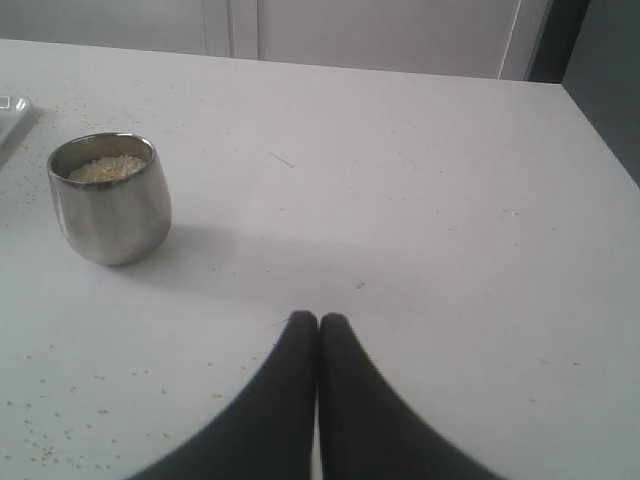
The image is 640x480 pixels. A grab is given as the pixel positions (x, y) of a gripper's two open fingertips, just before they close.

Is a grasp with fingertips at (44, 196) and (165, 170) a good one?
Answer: Yes

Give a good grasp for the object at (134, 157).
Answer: [[40, 210], [177, 184]]

